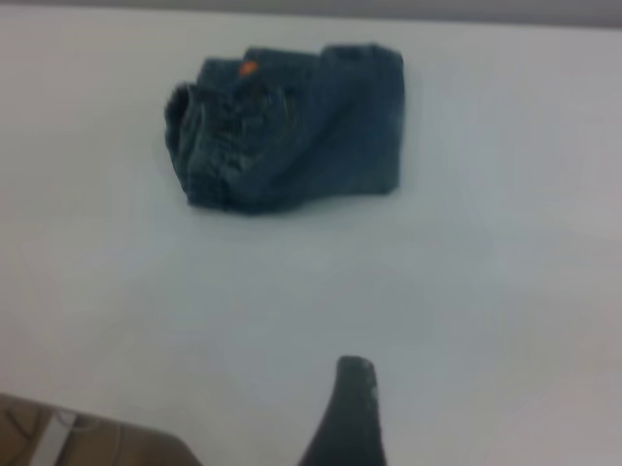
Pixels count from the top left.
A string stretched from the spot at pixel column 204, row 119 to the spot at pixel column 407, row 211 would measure 24.0cm.
